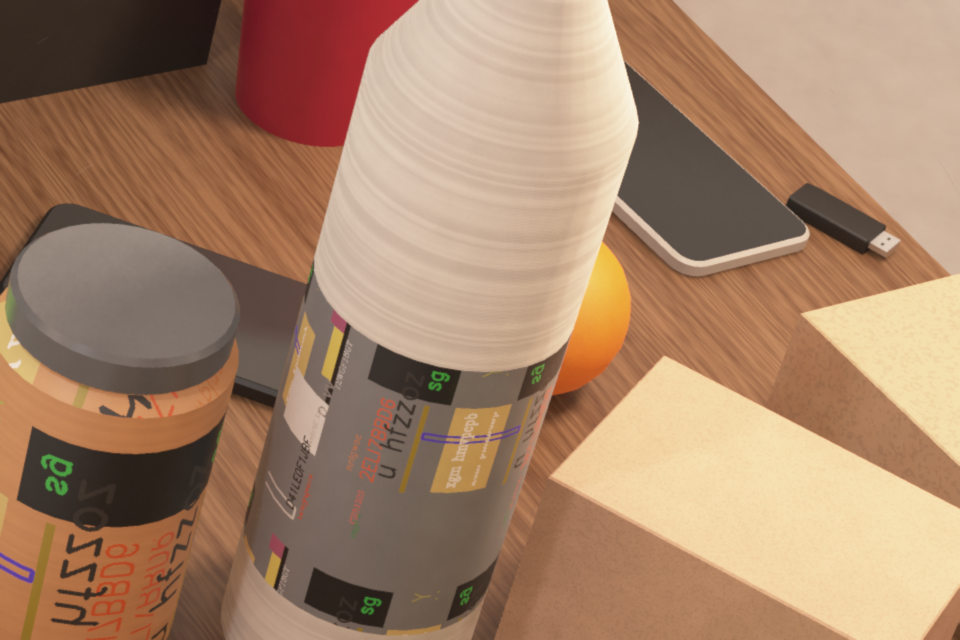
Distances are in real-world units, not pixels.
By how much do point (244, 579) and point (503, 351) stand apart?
147 millimetres

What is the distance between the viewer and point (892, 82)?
328.1 centimetres

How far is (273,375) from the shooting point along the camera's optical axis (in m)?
1.269

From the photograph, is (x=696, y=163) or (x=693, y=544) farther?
(x=696, y=163)

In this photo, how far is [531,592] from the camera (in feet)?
3.781

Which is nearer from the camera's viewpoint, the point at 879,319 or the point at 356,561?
the point at 356,561

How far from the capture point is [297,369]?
108.8 centimetres

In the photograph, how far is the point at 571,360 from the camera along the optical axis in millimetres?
1279

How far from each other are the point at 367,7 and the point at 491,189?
37.1cm

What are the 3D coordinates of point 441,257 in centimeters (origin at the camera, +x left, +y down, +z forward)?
(1.2, -1.9, 102.7)

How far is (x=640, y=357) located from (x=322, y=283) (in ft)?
1.017

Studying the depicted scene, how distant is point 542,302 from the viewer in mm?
1045

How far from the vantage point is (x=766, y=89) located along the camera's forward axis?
321.0 centimetres

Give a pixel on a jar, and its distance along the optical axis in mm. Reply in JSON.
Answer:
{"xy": [107, 428], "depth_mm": 1049}

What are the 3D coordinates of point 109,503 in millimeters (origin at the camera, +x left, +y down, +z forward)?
(119, 59, 1068)

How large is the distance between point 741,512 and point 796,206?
350mm

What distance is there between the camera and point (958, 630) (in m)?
1.261

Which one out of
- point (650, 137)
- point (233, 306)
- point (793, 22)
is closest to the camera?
point (233, 306)
